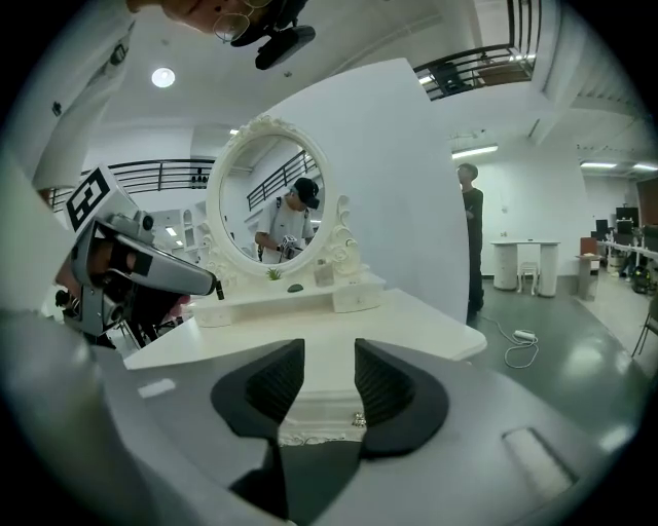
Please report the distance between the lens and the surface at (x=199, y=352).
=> 323 millimeters
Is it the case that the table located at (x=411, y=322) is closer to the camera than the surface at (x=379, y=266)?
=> yes
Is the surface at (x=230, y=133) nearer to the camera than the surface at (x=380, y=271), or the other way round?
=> the surface at (x=380, y=271)
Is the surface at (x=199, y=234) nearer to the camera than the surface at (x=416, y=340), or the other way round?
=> the surface at (x=416, y=340)
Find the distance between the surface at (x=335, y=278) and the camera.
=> 559 millimeters
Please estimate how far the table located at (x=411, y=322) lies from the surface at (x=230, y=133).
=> 5775 millimeters
